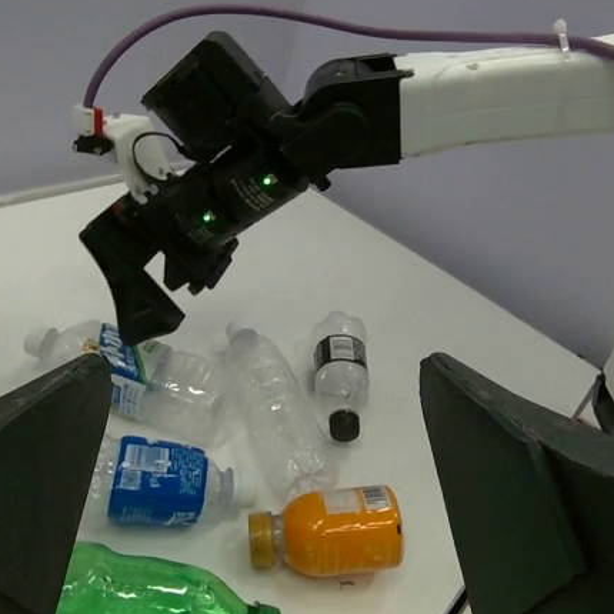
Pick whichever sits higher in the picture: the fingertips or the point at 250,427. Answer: the fingertips
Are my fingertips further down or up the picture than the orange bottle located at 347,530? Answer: up
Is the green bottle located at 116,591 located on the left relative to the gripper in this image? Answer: yes
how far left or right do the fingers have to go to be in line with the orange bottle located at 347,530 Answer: 5.2 centimeters to the right
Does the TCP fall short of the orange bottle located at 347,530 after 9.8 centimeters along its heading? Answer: no
